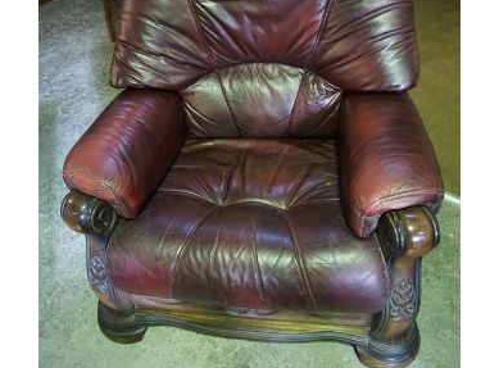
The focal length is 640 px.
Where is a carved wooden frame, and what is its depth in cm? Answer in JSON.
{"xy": [249, 323], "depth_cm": 154.9}
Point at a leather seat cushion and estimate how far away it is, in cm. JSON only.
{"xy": [249, 231], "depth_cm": 141.7}
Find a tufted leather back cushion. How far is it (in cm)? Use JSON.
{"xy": [267, 17], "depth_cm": 164.2}
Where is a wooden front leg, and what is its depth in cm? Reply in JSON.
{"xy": [403, 287], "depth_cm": 141.2}
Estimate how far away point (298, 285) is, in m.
1.367
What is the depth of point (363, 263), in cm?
135.2
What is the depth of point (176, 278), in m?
1.404
